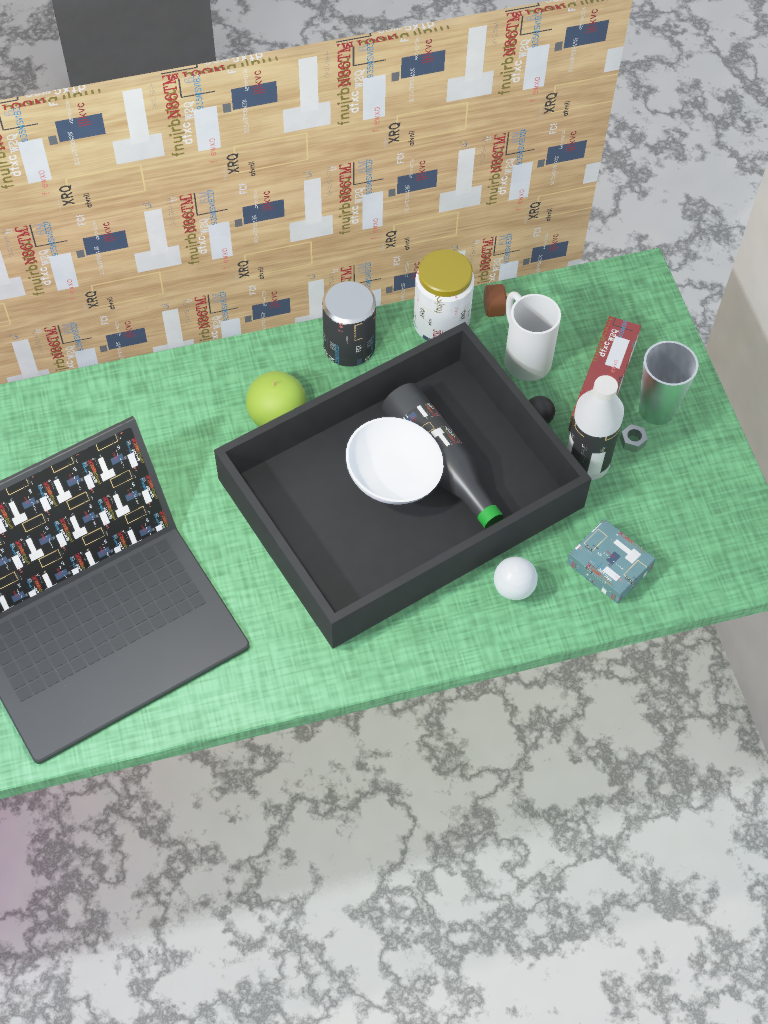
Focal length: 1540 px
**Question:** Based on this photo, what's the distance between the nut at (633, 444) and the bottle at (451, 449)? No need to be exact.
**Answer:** ~0.3 m

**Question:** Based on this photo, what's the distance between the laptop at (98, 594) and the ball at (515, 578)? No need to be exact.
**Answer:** ~0.5 m

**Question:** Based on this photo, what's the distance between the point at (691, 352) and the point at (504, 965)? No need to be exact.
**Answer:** ~1.1 m

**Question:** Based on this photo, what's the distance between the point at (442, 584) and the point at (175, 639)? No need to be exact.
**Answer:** ~0.4 m

